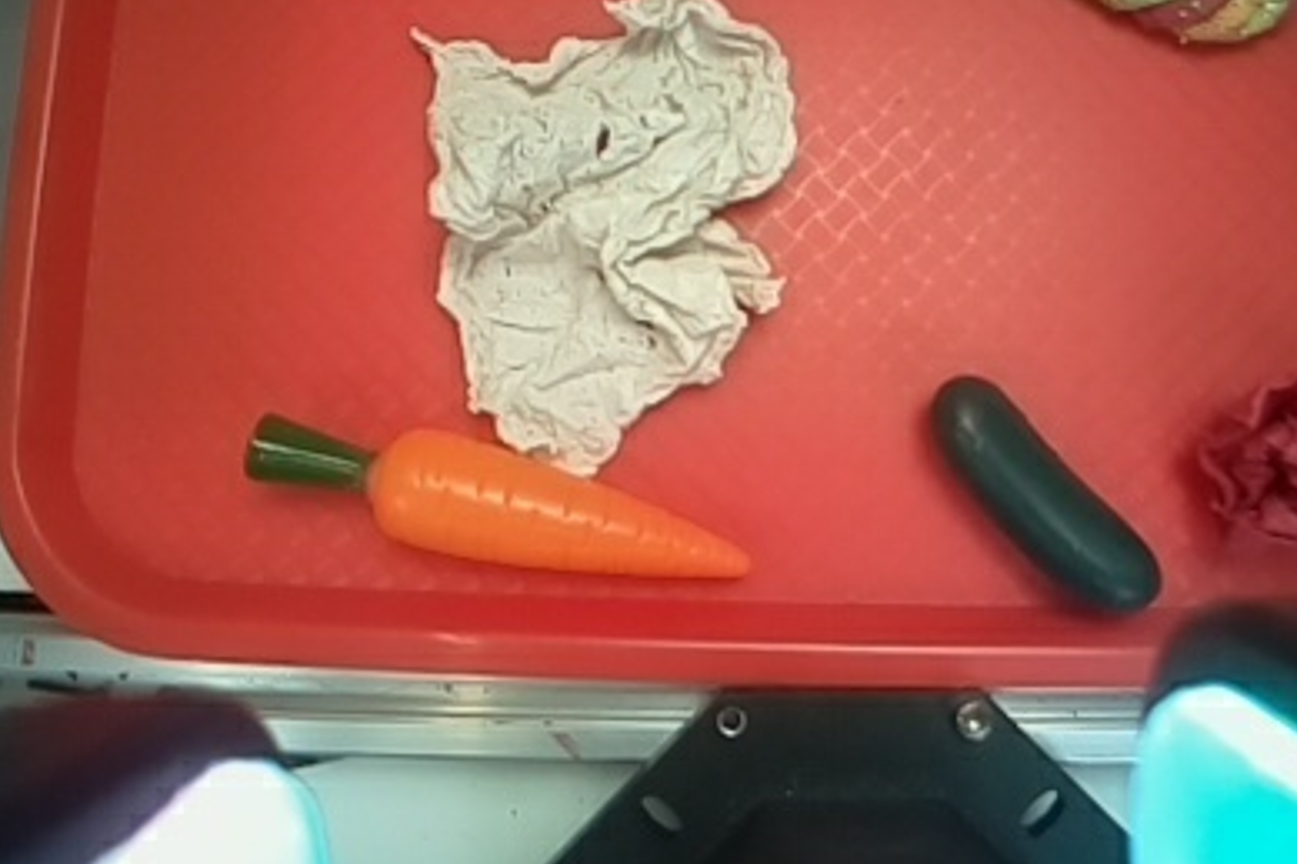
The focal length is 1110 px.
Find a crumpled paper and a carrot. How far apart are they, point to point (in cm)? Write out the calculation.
Crumpled paper: pixel (601, 215), depth: about 27.4 cm
Carrot: pixel (551, 498), depth: about 27.6 cm
Offset across the image: about 7.2 cm
Depth offset = 27.6 - 27.4 = 0.2 cm
Distance = sqrt(offset across the image^2 + depth offset^2) = sqrt(7.2^2 + 0.2^2) = 7.2 cm
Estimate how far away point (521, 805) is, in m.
0.288
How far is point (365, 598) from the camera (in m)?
0.285
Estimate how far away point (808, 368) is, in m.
0.289
